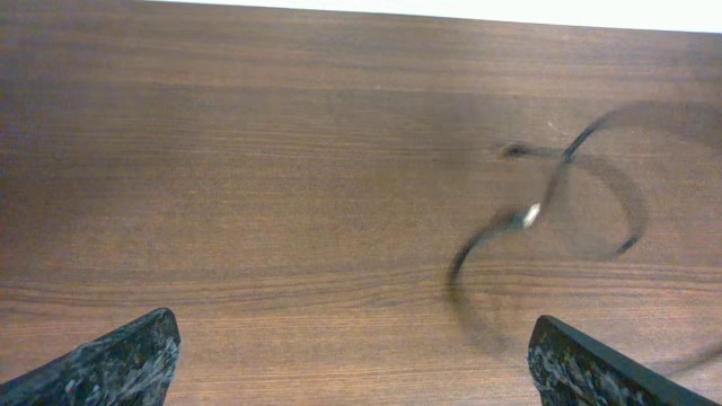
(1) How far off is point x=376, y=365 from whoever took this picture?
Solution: 13.5 in
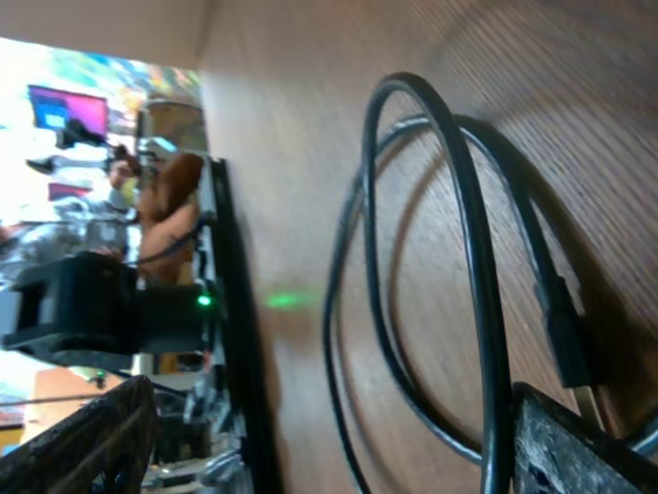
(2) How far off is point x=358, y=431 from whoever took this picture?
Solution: 8.7 in
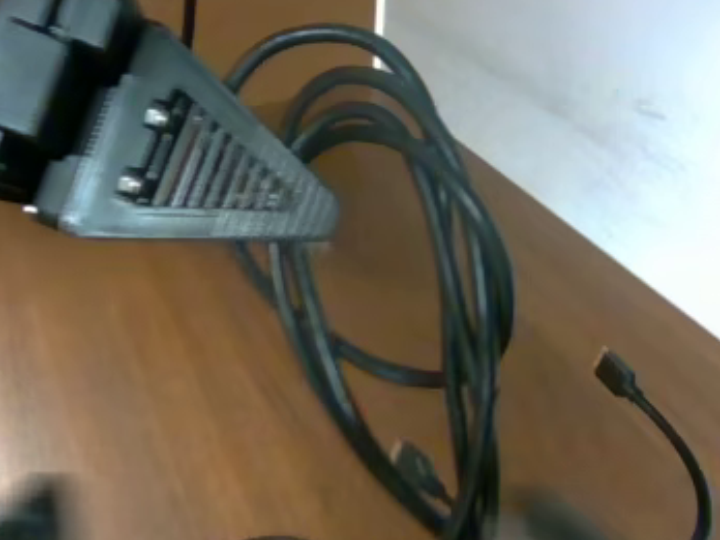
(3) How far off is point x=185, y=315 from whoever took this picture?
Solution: 26.8 in
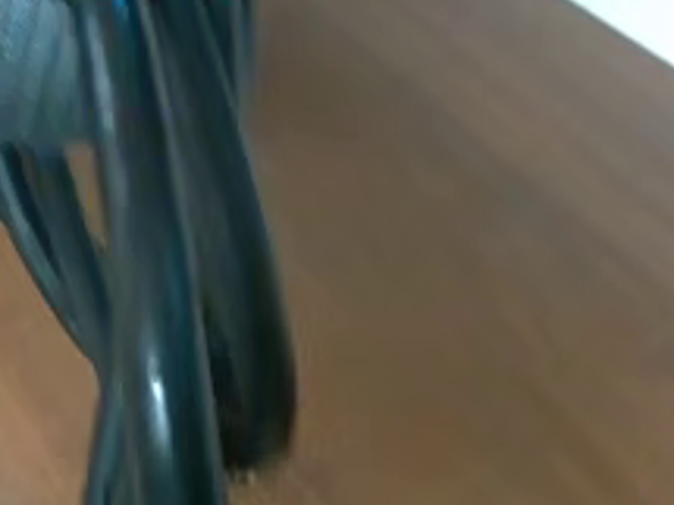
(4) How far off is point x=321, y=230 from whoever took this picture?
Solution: 23.8 in
